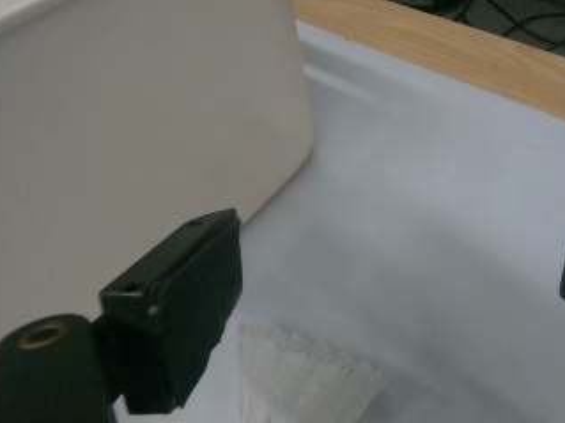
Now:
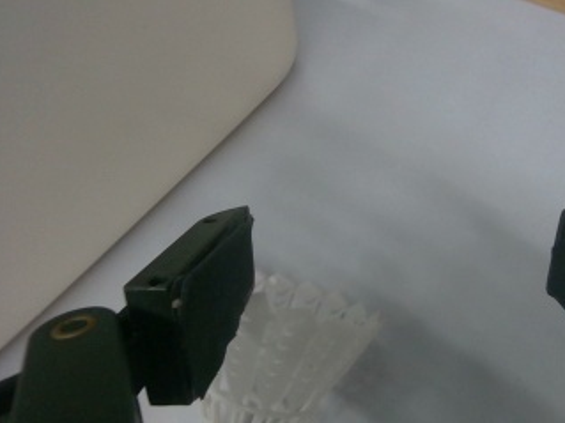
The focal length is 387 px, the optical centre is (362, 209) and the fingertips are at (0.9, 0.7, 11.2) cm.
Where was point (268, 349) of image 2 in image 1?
[288, 401]
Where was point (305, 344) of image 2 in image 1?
[320, 395]
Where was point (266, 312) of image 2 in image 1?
[286, 366]
